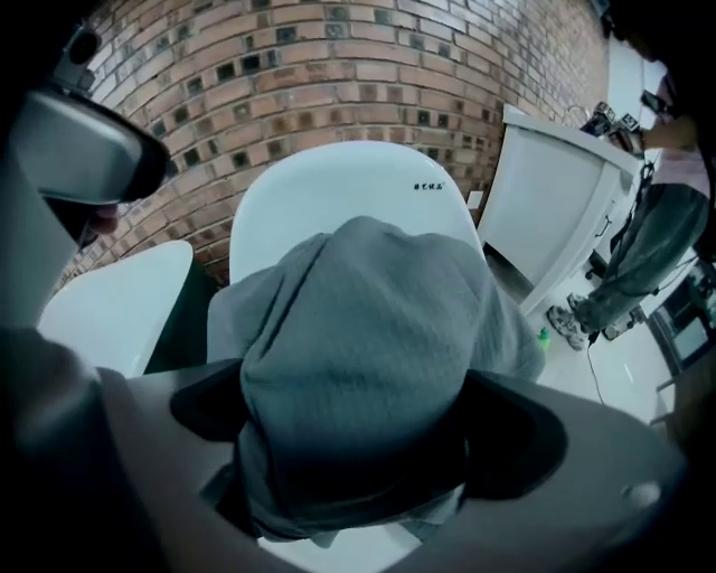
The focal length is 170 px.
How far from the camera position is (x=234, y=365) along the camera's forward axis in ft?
0.208

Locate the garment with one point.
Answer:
[359,325]

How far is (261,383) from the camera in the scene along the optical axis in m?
0.061

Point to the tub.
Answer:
(323,179)

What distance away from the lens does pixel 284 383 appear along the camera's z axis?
0.062 meters
